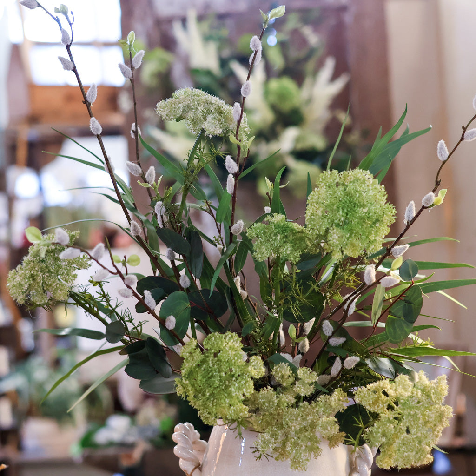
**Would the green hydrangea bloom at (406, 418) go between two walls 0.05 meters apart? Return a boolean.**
false

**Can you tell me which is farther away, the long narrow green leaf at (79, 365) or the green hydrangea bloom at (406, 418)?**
long narrow green leaf

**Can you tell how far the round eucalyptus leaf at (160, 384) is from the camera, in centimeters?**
96.7

